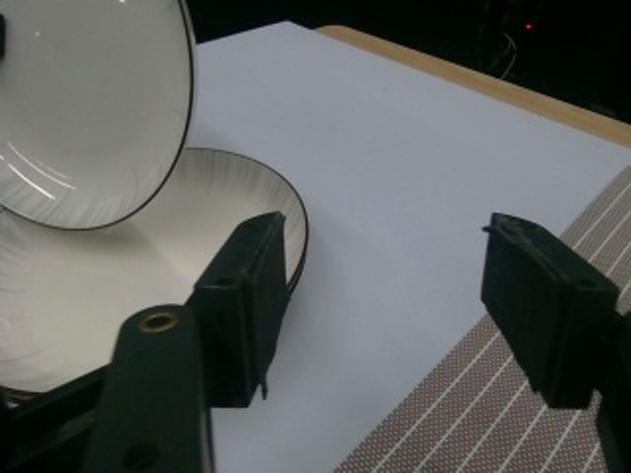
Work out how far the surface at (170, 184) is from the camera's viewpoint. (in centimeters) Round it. 30 cm
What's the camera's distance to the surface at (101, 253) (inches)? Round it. 11 in
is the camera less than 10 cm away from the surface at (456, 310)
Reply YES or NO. NO
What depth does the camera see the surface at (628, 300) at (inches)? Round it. 9 in
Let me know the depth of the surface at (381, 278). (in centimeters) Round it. 26 cm
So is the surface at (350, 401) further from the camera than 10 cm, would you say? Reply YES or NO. YES
